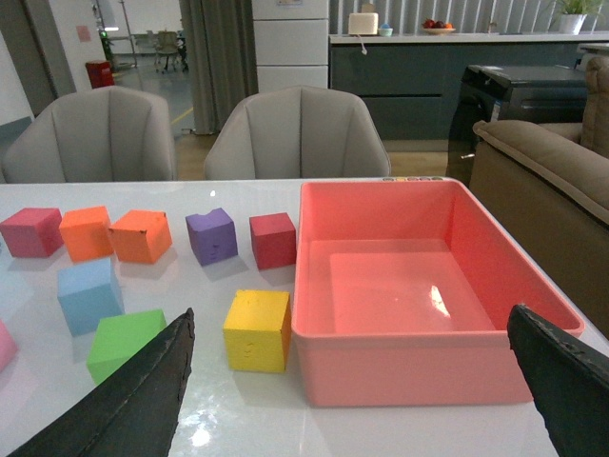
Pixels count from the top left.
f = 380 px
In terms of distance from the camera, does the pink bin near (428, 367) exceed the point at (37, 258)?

no

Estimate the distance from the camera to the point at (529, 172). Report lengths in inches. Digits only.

52.3

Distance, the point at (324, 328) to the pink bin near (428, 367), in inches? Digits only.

6.1

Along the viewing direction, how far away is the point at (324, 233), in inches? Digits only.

24.7

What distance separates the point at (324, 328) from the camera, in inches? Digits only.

18.0

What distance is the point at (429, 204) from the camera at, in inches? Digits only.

23.5

